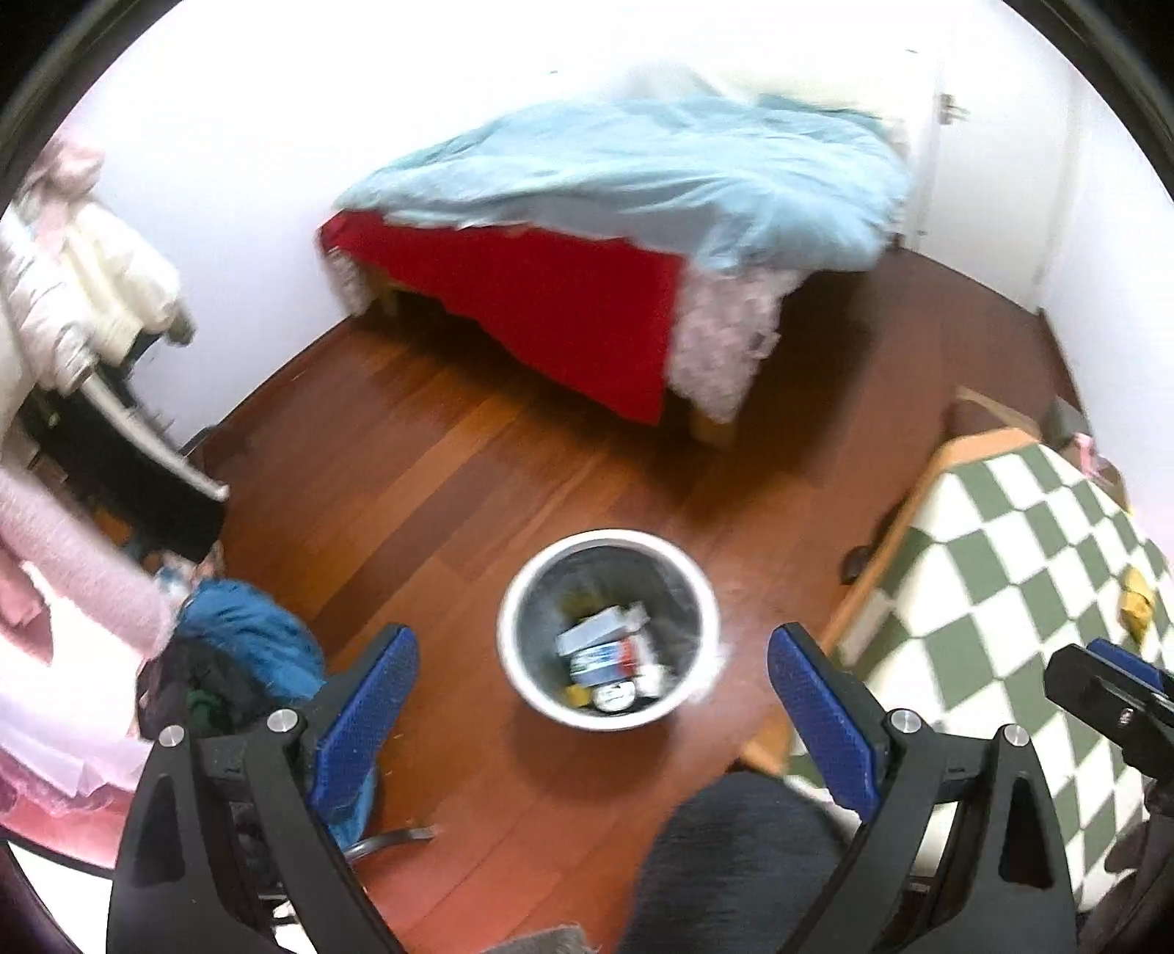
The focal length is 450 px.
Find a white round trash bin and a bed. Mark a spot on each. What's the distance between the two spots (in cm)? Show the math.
White round trash bin: at (513, 652), depth ≈ 47.4 cm
Bed: at (587, 293), depth ≈ 80.1 cm
Offset in the image plane ≈ 57.0 cm
Depth offset = 80.1 - 47.4 = 32.7 cm
Total distance = √(offset in the image plane² + depth offset²) = √(57.0² + 32.7²) = 65.7 cm
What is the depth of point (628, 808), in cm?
57.2
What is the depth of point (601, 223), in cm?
65.4
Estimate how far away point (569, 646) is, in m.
0.623
